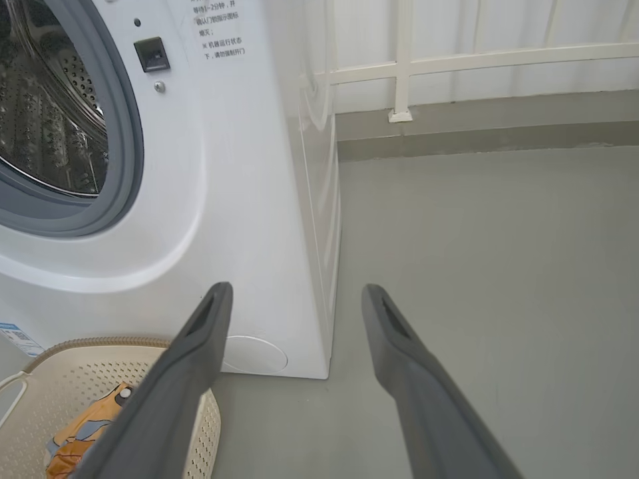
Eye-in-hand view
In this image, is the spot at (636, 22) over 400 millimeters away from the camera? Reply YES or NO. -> YES.
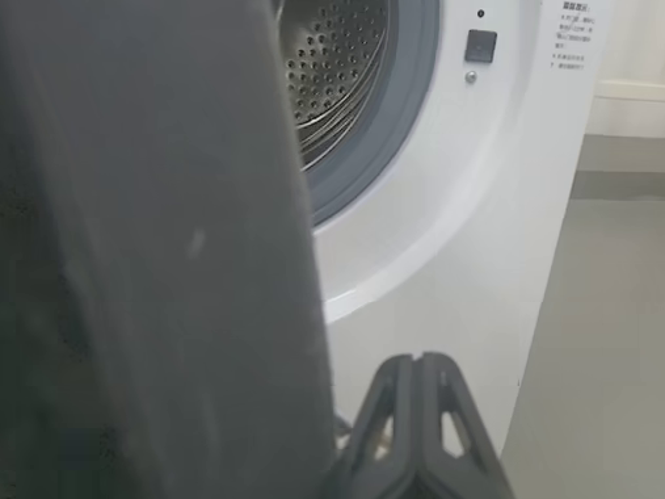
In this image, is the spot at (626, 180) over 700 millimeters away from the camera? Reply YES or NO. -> YES.
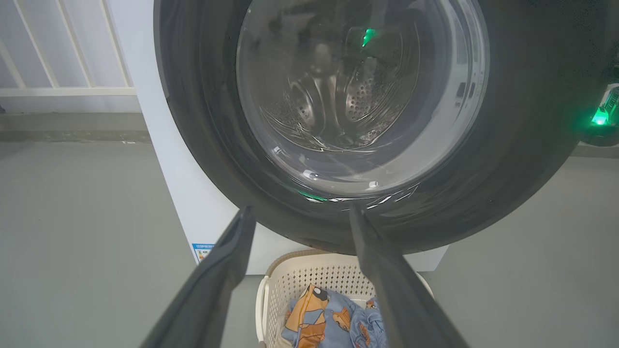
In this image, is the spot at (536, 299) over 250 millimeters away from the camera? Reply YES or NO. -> YES.
